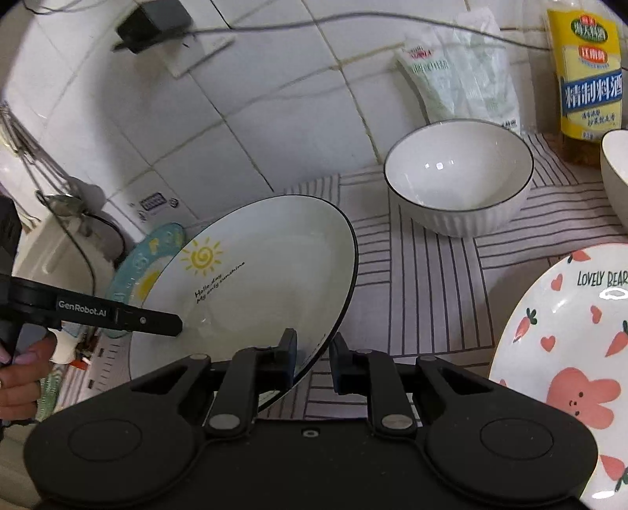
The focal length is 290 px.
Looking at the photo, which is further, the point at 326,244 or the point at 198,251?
the point at 198,251

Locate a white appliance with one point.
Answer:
(43, 251)

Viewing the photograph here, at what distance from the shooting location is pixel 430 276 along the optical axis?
209mm

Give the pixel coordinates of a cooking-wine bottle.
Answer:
[589,77]

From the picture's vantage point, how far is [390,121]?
282mm

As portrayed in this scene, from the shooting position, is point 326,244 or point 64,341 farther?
point 64,341

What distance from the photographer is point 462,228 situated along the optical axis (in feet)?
0.57

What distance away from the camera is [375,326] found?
0.677 ft

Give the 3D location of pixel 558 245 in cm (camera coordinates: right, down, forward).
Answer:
(19.2, -2.2, 16.5)

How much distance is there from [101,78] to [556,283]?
20.03 inches

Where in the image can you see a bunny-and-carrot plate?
(568,352)

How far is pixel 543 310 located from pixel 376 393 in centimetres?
13.4

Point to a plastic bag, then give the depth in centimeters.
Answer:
[463, 77], 18.5 centimeters

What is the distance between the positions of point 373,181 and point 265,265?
0.538ft

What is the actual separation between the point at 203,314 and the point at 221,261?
4.8 centimetres

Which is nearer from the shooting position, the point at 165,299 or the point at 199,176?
the point at 165,299

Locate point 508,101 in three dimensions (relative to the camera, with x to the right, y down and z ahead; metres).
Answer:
(0.178, -0.155, 0.183)

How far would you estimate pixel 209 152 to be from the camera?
346 millimetres

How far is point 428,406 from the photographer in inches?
2.89

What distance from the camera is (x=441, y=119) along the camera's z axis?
0.731ft

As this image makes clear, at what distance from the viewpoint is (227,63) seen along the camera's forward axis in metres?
0.24
